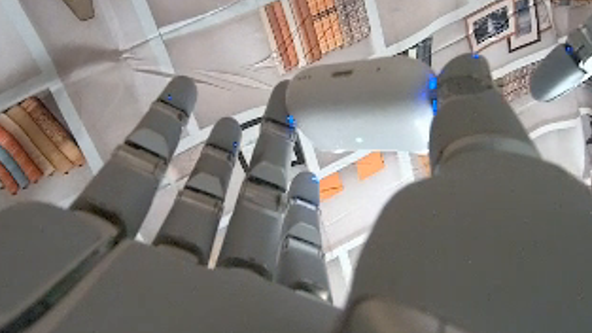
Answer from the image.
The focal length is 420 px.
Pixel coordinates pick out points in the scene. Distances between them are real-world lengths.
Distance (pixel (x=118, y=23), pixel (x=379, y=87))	22 inches
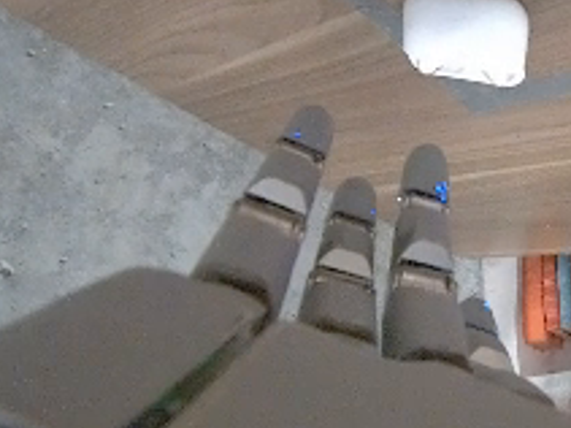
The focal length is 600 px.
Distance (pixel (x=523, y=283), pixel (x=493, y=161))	9 inches
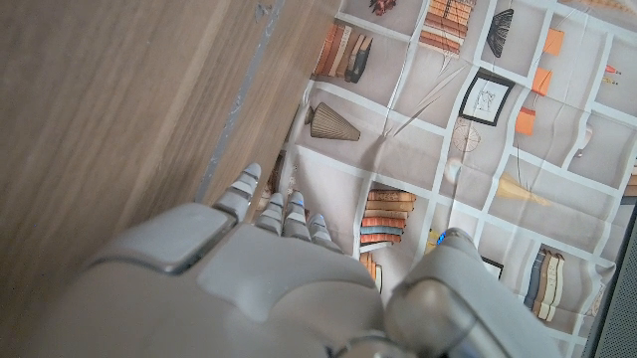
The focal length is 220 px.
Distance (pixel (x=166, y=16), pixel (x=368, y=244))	20 inches
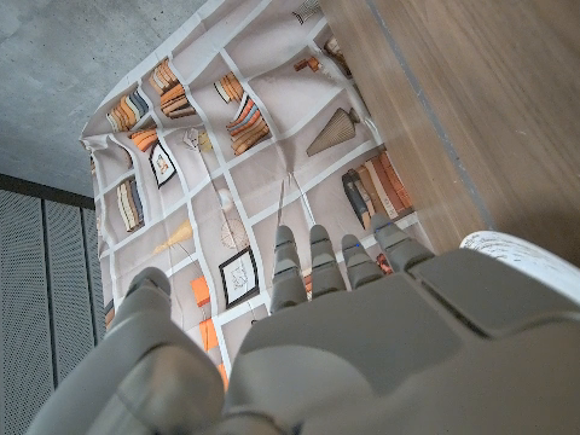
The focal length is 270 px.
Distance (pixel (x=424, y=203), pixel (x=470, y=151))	9 inches
